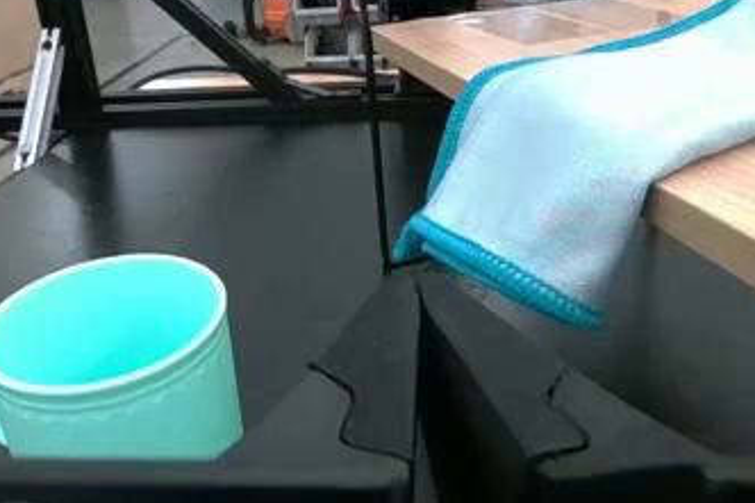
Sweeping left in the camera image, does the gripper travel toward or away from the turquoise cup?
toward

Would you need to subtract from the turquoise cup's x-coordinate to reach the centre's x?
no

